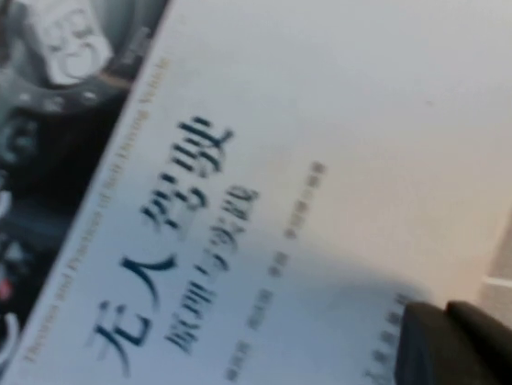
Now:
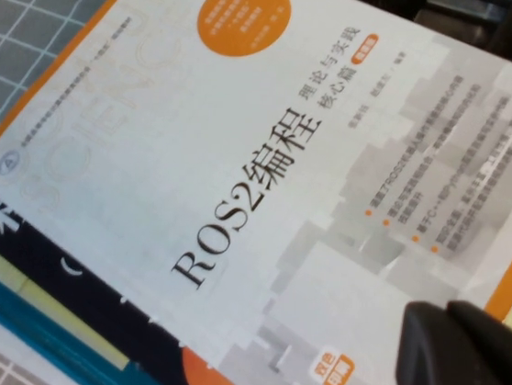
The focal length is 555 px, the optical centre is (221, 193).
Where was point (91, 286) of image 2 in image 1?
out of view
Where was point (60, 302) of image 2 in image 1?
out of view
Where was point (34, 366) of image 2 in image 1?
out of view
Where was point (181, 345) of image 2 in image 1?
out of view
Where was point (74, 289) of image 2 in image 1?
out of view
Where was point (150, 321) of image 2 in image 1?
out of view
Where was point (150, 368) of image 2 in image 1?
out of view
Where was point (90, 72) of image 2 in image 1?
out of view
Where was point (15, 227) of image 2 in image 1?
out of view
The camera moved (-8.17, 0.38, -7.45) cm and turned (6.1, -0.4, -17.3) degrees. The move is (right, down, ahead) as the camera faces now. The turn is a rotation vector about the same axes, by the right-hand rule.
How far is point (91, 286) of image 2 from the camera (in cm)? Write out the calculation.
In image 1: out of view, so can't triangulate
Depth by eye ≈ 27.9 cm
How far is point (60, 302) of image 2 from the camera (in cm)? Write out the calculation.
In image 1: out of view, so can't triangulate
Depth by eye ≈ 28.4 cm
